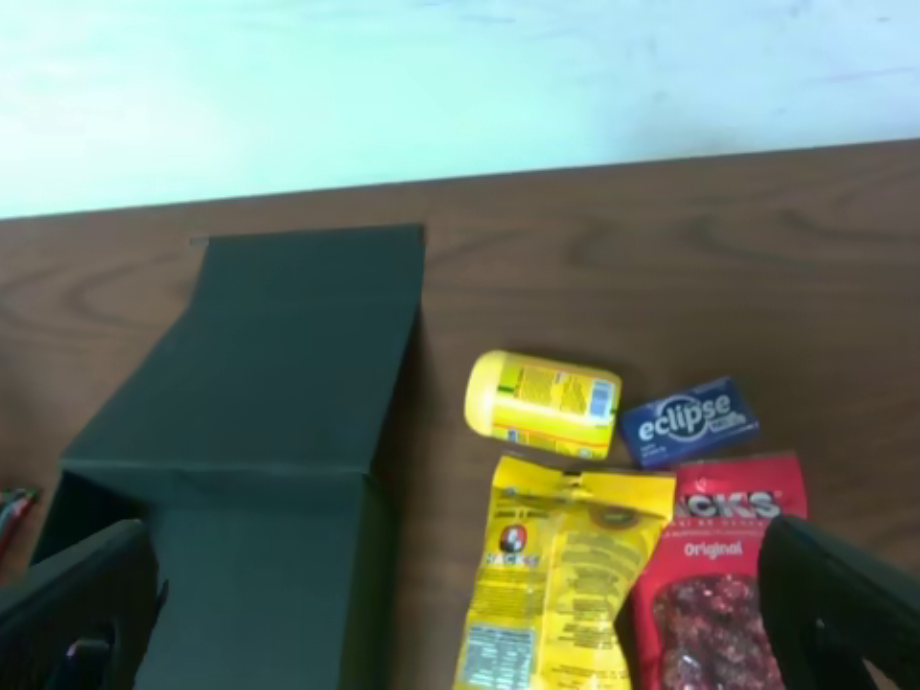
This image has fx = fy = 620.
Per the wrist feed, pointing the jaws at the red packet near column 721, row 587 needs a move down.
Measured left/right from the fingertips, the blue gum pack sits 0.151 m right.
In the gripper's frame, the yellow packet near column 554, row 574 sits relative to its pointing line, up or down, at 0.185 m down.
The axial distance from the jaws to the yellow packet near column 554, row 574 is 0.184 m.
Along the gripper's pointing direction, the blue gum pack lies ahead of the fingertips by 0.265 m.
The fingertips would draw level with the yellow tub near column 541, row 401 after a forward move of 0.257 m.
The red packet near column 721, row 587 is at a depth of 0.336 m.
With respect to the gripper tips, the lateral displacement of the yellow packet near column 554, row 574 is 0.057 m right.
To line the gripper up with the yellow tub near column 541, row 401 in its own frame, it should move 0.054 m right and 0.118 m down.
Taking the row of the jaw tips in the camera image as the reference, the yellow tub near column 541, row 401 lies above it.
